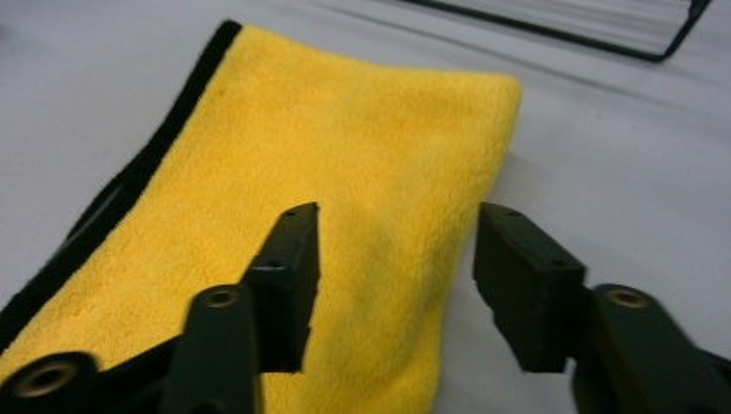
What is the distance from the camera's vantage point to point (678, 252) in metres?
0.134

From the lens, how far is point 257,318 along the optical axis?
69 millimetres

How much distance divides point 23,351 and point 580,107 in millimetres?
244

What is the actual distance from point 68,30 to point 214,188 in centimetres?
23.1

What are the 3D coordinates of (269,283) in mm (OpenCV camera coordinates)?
(-17, 14, 68)

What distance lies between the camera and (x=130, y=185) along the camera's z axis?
0.174 meters

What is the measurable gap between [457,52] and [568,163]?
0.090 m

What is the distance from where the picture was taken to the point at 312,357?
0.103m

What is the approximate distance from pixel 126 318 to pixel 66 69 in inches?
8.71

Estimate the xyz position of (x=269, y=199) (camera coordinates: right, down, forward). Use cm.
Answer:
(-4.0, -0.4, 15.7)

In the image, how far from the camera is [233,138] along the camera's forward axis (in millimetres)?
178

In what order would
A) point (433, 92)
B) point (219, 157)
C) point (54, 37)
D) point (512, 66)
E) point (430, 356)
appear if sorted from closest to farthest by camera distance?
point (430, 356), point (433, 92), point (219, 157), point (512, 66), point (54, 37)

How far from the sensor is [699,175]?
0.489 feet

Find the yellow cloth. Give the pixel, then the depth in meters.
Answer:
(345, 147), 0.161 meters

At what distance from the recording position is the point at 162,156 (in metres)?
0.179

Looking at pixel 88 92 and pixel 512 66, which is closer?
pixel 512 66

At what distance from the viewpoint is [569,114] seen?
6.85 inches

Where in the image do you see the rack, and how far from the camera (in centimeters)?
(604,26), 20.3 centimeters

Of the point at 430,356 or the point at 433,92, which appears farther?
the point at 433,92
